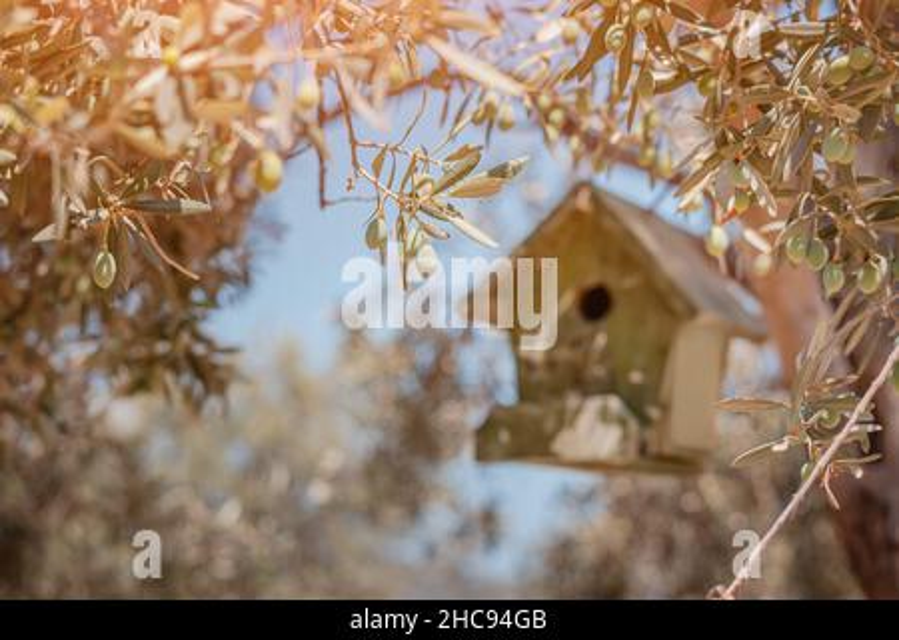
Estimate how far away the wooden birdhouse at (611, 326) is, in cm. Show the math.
Opposite edges: (513, 333), (766, 333)
Physical span ≈ 20.6 cm
Span in pixels = 766 - 513 = 253 px
Focal length ≈ 2750 px
Distance from the camera = focal length × physical span / span in pixels = 2750 × 20.6 / 253 = 223.9 cm
